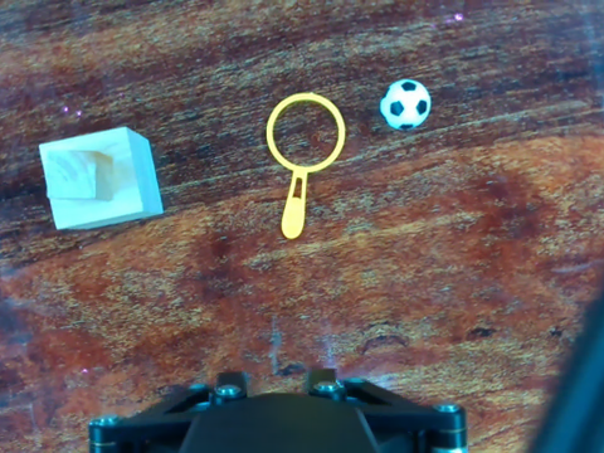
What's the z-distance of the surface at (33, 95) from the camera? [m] About 0.424 m
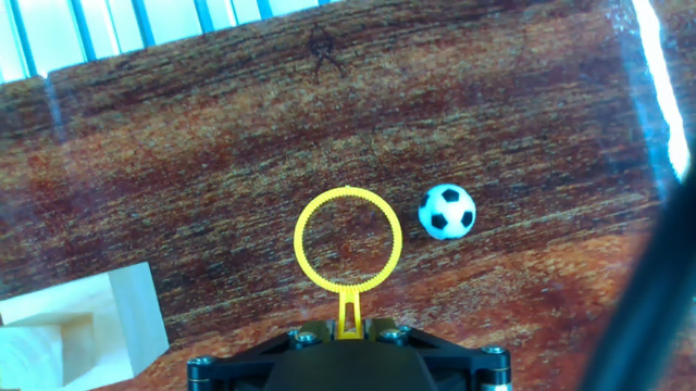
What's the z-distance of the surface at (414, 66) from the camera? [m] About 0.328 m
